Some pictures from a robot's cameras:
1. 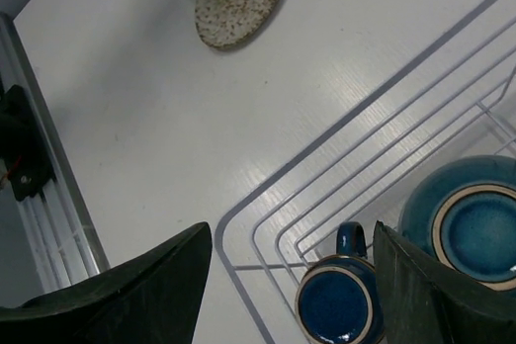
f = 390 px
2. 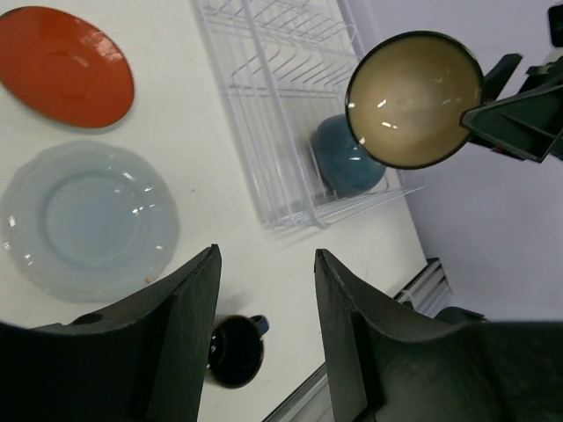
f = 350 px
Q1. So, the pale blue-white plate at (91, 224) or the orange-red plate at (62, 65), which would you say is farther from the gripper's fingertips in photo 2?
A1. the orange-red plate

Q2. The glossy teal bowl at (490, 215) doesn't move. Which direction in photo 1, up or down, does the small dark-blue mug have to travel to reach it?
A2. up

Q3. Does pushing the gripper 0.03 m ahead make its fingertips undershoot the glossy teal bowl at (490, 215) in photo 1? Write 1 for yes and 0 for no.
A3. 1

